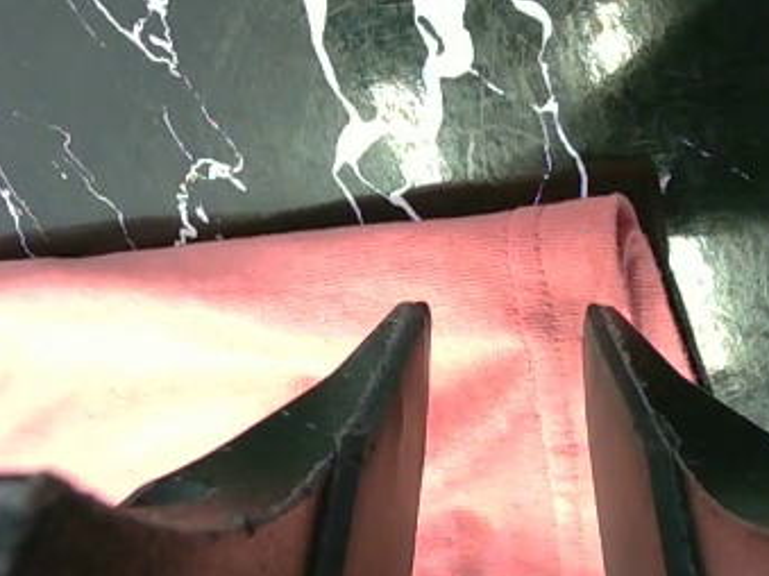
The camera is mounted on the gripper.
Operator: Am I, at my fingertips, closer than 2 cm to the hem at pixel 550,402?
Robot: no
